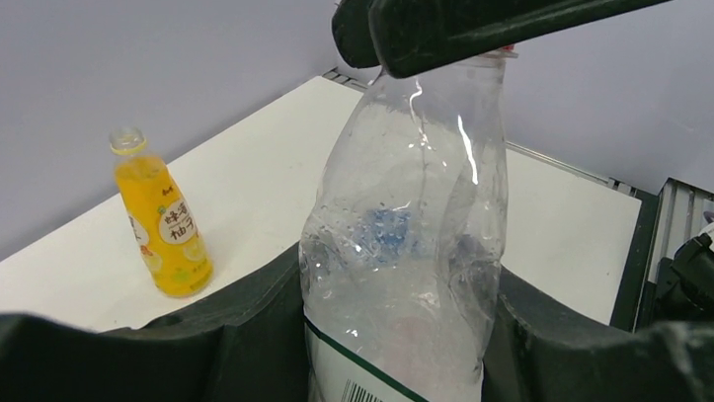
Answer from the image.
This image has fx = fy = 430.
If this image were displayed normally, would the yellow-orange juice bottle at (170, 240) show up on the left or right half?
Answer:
left
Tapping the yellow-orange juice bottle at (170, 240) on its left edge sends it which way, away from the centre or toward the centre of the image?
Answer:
toward the centre
